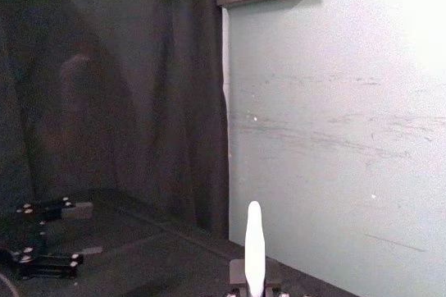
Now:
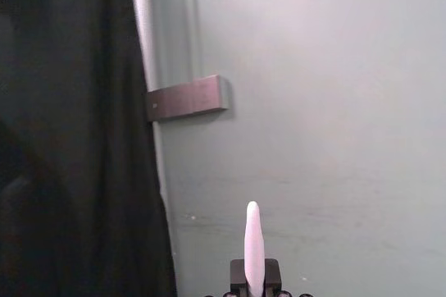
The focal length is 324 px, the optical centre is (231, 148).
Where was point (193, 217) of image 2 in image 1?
[254, 119]
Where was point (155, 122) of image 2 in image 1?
[224, 8]
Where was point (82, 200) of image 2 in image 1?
[142, 85]
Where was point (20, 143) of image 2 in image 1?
[82, 11]
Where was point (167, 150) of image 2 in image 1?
[235, 42]
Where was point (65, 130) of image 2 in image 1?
[128, 3]
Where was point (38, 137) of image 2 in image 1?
[100, 7]
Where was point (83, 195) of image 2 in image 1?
[143, 79]
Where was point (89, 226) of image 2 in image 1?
[148, 112]
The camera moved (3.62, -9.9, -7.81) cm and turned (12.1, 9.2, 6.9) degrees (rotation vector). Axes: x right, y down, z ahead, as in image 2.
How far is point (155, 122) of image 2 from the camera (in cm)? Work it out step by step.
In image 1: (224, 8)
Lens distortion: small
Without the rotation = (224, 8) rotated by (-12.1, -9.2, -6.9) degrees = (161, 86)
Disparity in y = 86 - 122 = -36 px
Pixels from centre = 86 - 148 = -62 px
Depth = (focal length · move down - pixels from centre · move ahead) / disparity = (324 · (-9.9) - (-62) · (-7.81)) / (-36) = (-3207.6 - 484.22) / (-36) = -3691.82 / (-36) = 102.6 cm
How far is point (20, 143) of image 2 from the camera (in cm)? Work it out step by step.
In image 1: (82, 11)
Lens distortion: small
Without the rotation = (82, 11) rotated by (-12.1, -9.2, -6.9) degrees = (13, 99)
Disparity in y = 99 - 143 = -44 px
Pixels from centre = 99 - 148 = -49 px
Depth = (focal length · move down - pixels from centre · move ahead) / disparity = (324 · (-9.9) - (-49) · (-7.81)) / (-44) = (-3207.6 - 382.69) / (-44) = -3590.29 / (-44) = 81.6 cm
